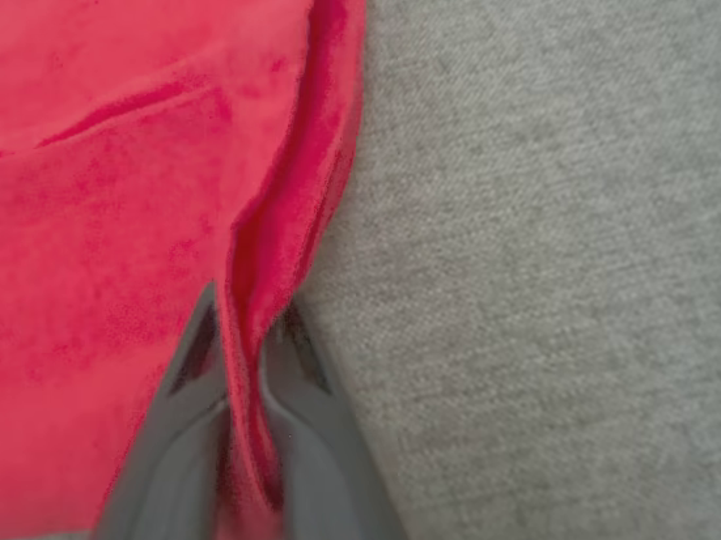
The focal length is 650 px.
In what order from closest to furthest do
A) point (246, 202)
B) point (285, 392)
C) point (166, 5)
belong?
point (285, 392) < point (246, 202) < point (166, 5)

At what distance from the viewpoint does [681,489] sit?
0.09 metres

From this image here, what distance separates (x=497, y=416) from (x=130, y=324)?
57 millimetres

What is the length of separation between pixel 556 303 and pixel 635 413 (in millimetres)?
18

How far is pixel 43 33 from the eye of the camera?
0.13 metres

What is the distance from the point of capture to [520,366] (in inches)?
3.80

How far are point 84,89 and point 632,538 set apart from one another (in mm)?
117

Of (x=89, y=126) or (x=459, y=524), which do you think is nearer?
(x=459, y=524)

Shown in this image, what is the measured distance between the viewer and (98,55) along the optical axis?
0.406ft

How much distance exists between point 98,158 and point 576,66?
0.09m

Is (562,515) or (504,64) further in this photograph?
(504,64)

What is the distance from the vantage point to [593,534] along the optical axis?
89 mm

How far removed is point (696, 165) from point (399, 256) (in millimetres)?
47

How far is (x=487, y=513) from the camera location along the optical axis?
3.57 inches

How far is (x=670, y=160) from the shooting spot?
0.10 metres

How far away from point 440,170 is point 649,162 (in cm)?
3.1

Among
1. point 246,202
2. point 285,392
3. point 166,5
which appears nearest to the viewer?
point 285,392

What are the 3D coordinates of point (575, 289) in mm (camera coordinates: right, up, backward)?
(31, -3, -99)

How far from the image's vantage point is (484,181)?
10.7 cm

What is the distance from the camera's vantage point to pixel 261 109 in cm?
10.5

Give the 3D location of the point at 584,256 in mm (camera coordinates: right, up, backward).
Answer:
(33, 2, -101)

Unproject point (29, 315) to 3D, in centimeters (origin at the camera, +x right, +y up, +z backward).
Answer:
(-5.6, -0.8, -10.3)
